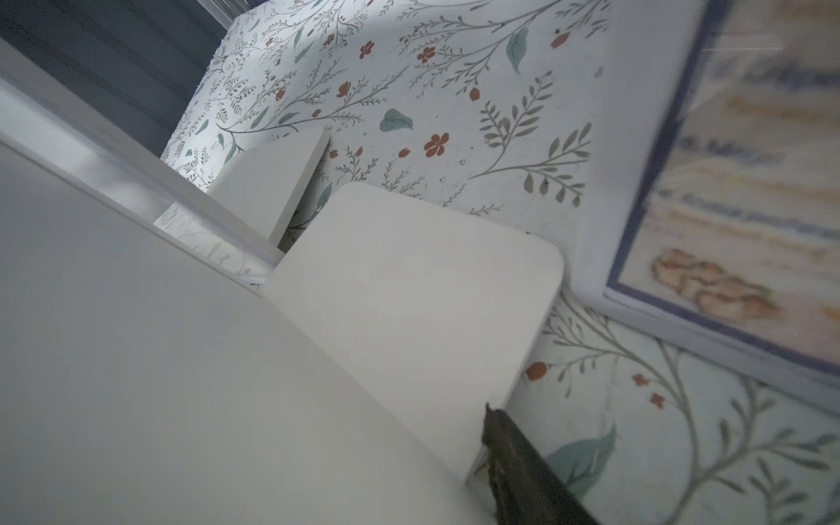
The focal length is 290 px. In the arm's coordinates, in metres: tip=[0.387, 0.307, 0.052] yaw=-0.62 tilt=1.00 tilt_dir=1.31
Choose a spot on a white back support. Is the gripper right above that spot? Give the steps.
White back support: pixel (409, 295)
Spot straight below the gripper: (453, 421)
Gap right in the picture: about -0.021 m
Gap up in the picture: about 0.056 m
Picture right, in the arm's axes = (cos(yaw), sin(yaw)) = (cos(-0.62), sin(-0.62)) = (0.814, -0.581)
Picture up, in the arm's axes = (-sin(yaw), cos(yaw)) = (0.581, 0.814)
Move = gap right * picture right + gap up * picture up = -0.021 * (0.814, -0.581) + 0.056 * (0.581, 0.814) = (0.015, 0.058) m
Target = tip + move = (0.387, 0.307) + (0.015, 0.058) = (0.402, 0.365) m
Distance to move = sqrt(0.015^2 + 0.058^2) = 0.060 m
Lined up (within 0.02 m)? 0.060 >= 0.02, so no
